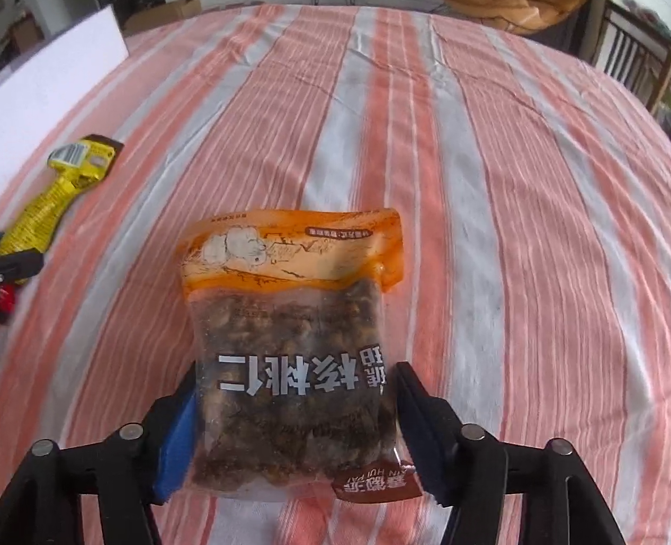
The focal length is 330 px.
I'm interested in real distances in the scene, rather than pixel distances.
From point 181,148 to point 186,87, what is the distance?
110 millimetres

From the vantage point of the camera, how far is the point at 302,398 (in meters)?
0.09

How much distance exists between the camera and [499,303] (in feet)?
0.47

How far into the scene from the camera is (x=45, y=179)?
0.20m

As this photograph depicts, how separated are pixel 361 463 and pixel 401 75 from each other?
290mm

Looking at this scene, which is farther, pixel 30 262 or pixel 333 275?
pixel 30 262

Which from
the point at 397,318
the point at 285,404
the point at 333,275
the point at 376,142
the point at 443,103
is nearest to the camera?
the point at 285,404

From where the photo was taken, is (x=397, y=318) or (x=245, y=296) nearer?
(x=245, y=296)

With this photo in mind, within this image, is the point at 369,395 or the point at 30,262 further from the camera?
the point at 30,262

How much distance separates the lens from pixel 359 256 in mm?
118

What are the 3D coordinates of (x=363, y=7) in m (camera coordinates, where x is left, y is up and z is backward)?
(-0.058, 0.413, -0.386)

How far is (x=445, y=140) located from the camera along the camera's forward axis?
203 mm

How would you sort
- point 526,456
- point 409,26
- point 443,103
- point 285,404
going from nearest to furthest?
point 526,456 < point 285,404 < point 443,103 < point 409,26

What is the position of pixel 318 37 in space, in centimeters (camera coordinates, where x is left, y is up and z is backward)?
(1.2, 26.7, -30.3)

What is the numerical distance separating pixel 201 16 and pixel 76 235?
505mm

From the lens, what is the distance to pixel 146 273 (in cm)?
15.2

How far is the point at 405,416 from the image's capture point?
0.303ft

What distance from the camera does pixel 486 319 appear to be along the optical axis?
0.14m

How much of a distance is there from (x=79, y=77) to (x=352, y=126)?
1.224 feet

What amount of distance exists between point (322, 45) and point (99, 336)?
338 millimetres

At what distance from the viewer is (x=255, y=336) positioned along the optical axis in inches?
4.02

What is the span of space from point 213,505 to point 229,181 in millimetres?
171

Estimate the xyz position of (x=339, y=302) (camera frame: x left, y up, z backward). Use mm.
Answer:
(-1, -10, -110)
